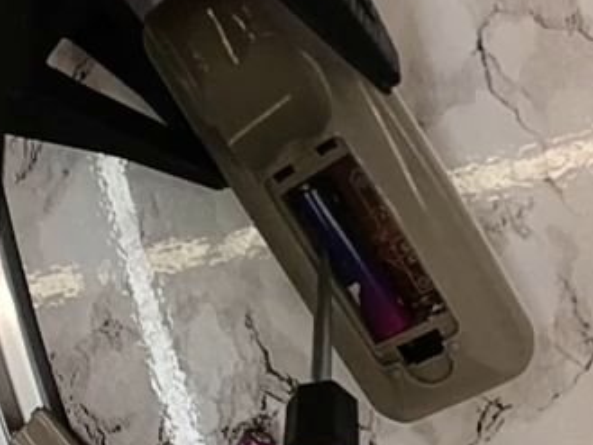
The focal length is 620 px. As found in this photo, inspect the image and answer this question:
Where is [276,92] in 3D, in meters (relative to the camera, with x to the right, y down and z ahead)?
(-0.005, -0.030, 0.143)

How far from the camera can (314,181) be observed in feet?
0.488

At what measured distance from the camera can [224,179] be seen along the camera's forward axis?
0.163 m

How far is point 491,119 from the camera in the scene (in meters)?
0.174

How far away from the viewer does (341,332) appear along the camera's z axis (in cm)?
15.8

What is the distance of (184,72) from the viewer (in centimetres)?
15.0

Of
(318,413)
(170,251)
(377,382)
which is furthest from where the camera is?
(170,251)

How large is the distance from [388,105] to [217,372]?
93 mm

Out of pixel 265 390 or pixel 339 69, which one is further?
pixel 265 390

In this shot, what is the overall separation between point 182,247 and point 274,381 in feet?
0.156

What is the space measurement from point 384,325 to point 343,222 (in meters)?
0.028

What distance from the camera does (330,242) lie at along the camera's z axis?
5.96 inches

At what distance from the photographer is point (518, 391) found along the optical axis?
177 millimetres

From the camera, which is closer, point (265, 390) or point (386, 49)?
point (386, 49)

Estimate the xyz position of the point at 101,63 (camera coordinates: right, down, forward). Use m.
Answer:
(-0.053, -0.043, 0.161)

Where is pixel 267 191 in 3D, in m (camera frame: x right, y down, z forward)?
(-0.007, -0.007, 0.151)

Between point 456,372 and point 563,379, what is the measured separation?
50mm

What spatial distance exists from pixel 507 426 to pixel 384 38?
12.1 cm

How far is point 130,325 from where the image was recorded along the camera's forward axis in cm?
18.0

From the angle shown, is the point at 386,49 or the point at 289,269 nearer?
the point at 386,49

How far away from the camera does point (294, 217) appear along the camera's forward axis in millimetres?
154

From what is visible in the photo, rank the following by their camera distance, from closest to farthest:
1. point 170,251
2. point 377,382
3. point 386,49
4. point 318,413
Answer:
point 318,413, point 386,49, point 377,382, point 170,251

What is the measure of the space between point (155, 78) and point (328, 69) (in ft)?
0.164
